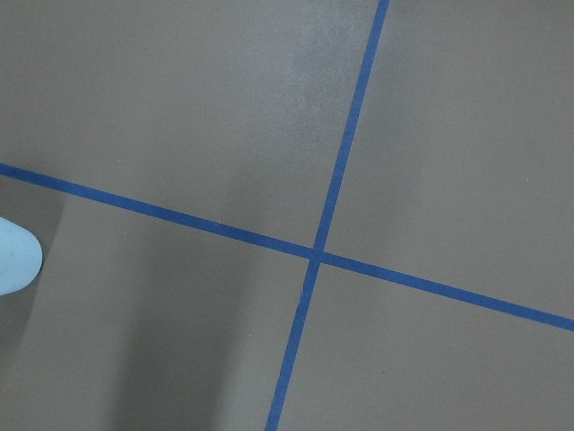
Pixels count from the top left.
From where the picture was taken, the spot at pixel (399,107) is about 408 millimeters away.
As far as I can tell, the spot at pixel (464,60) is 419 millimeters from the camera.
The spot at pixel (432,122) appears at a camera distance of 408 millimeters.
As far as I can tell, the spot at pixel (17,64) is 387 millimeters from the camera.
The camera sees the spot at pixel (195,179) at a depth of 385 millimeters.
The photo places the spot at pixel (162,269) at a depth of 372 millimeters.
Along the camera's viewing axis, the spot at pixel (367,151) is 400 millimeters out.
